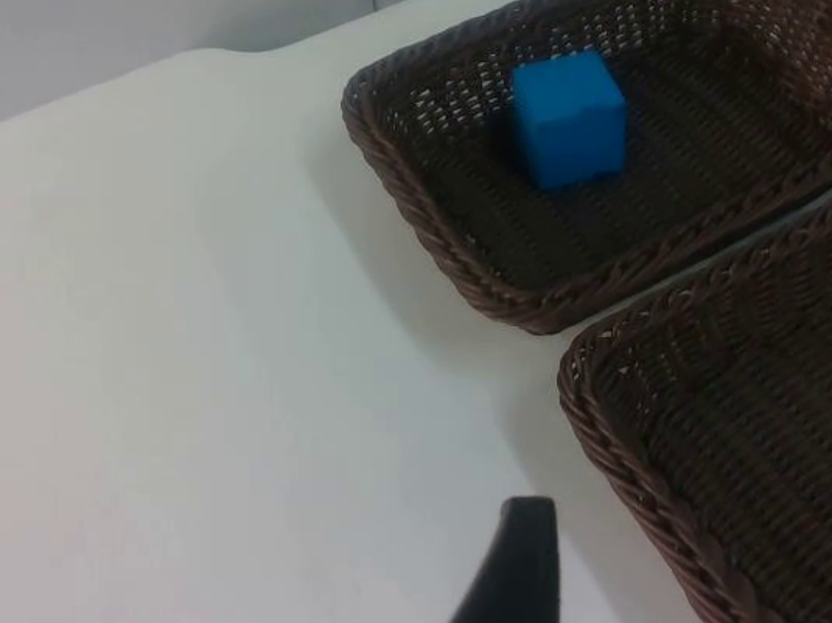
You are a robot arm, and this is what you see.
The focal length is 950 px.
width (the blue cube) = 0.061 m
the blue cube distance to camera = 0.503 m
